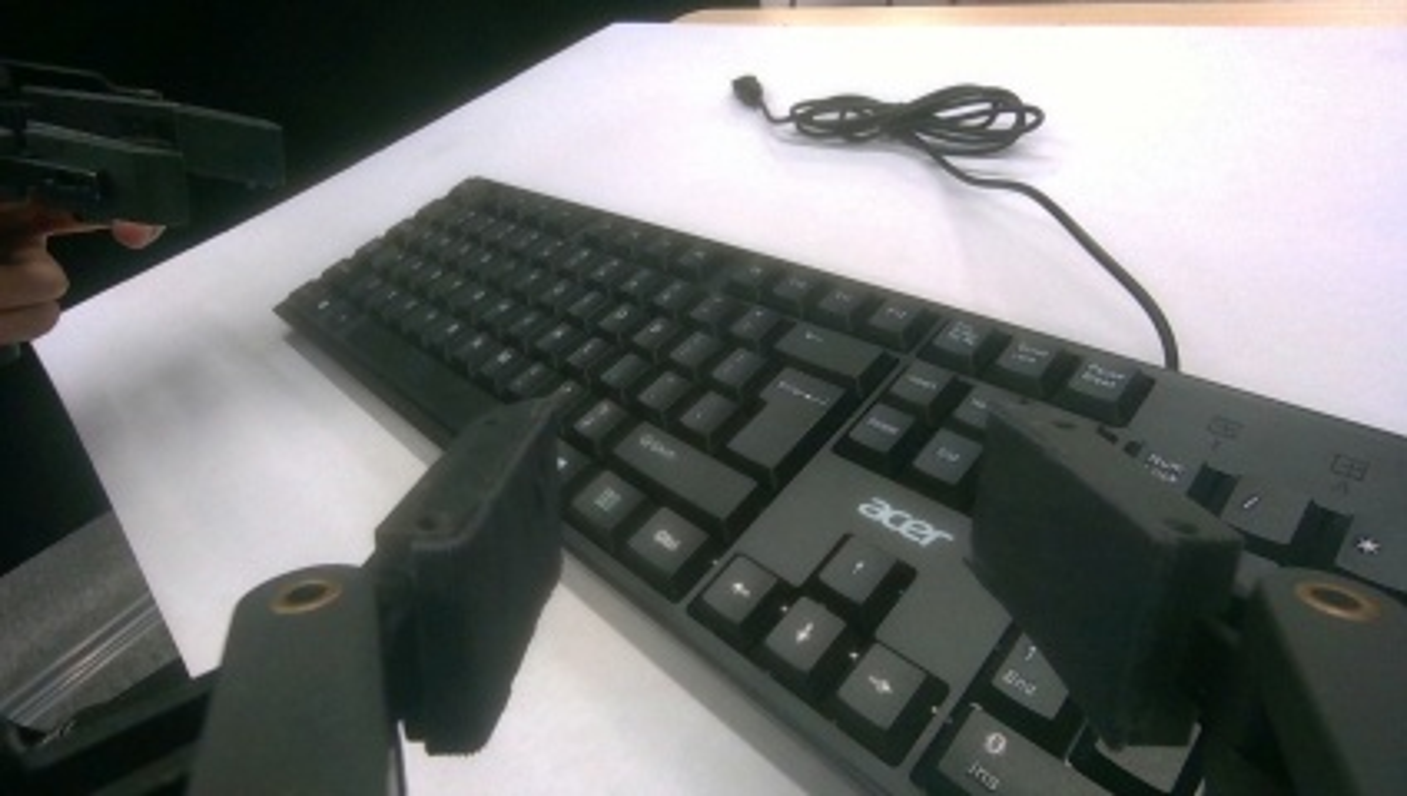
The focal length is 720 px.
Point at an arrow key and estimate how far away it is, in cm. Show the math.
Location: (814, 618)
Edge pixels: (779, 620), (836, 676)
Size in the image = √((836 - 779)² + (676 - 620)²) = 80 px
Real size ≈ 1.6 cm
Depth = focal length × real size / size in the image = 720 × 1.6 / 80 = 14.4 cm
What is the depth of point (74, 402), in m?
0.358
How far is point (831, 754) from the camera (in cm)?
13.8
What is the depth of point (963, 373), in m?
0.197
